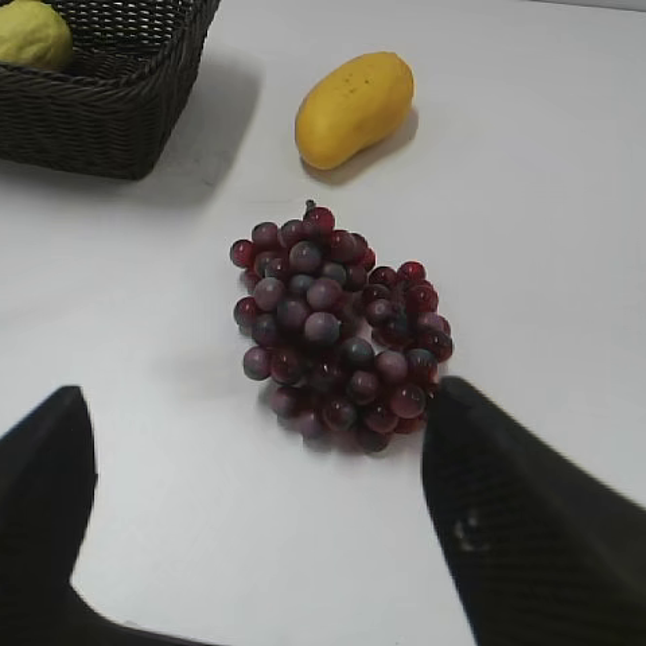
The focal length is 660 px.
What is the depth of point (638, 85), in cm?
50.6
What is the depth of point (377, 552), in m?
0.32
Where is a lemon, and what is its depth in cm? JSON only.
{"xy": [19, 32], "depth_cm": 49.7}
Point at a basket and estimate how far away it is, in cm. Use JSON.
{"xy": [39, 113], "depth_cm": 43.7}
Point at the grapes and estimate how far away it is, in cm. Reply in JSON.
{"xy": [337, 327], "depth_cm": 33.2}
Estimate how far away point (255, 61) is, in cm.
57.0
